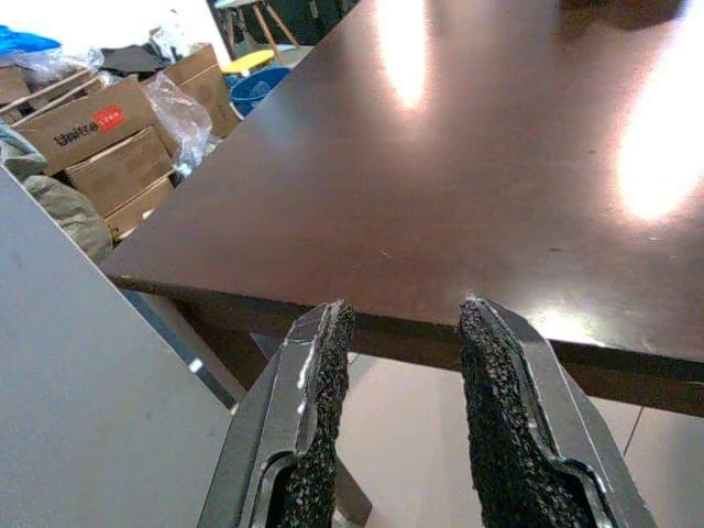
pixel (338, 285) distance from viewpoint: 24.7 cm
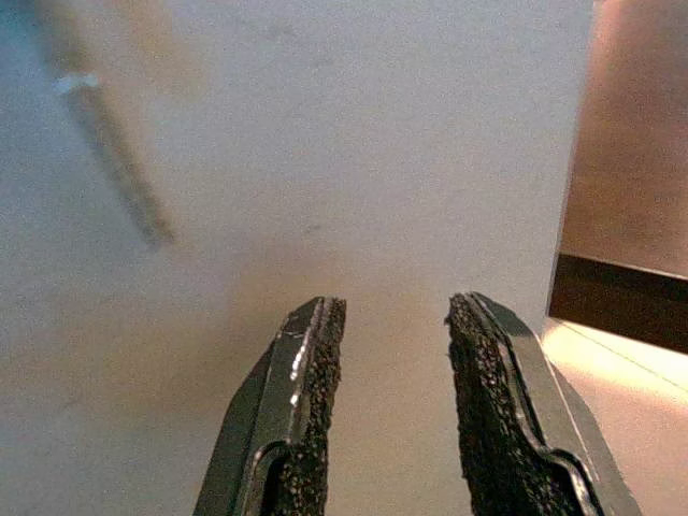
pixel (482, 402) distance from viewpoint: 7.9 cm
